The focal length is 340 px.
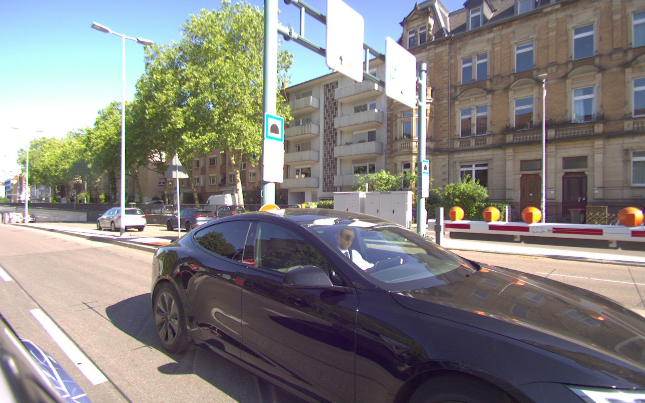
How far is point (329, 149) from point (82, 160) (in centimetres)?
4887

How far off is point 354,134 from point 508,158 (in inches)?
547

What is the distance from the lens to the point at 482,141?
81.9 ft

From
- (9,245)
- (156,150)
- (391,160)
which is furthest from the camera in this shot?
(156,150)

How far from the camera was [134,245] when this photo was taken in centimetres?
1153

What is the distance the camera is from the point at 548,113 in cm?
2225

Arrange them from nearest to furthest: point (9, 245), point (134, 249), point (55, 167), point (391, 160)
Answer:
point (134, 249) < point (9, 245) < point (391, 160) < point (55, 167)

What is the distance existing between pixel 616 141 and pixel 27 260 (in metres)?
28.3

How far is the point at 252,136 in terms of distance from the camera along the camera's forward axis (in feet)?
99.6

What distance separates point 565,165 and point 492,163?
167 inches

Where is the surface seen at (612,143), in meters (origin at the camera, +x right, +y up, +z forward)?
(17.67, 3.32, 20.07)

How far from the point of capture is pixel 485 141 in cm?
2481

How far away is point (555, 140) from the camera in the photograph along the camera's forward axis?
70.8 ft

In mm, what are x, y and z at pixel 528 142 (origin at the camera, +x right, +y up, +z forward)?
(14125, 3760, 22476)

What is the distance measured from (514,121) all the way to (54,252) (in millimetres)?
26783

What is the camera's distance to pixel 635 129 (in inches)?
760

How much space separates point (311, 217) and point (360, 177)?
2744 cm

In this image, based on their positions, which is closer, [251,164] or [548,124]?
[548,124]

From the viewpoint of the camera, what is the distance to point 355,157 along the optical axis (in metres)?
32.6

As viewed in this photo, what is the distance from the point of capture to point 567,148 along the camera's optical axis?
21.5m

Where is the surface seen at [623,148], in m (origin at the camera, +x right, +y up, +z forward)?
(18.02, 2.99, 19.72)

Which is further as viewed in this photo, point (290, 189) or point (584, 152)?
point (290, 189)
